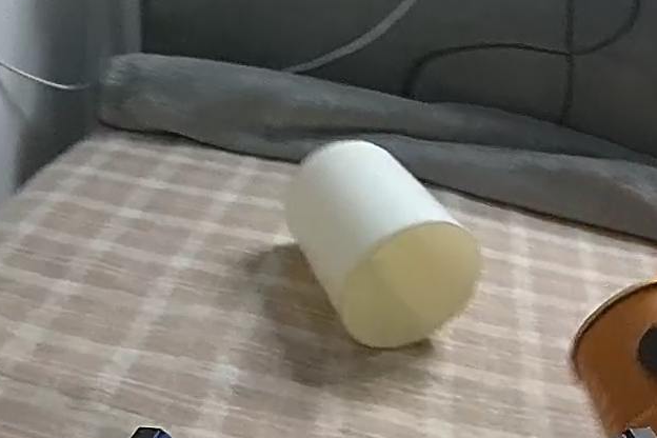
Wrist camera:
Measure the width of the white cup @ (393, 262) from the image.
roughly 6.6 cm

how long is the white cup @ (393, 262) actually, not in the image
roughly 10.9 cm

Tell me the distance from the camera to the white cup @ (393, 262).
roughly 28.5 cm

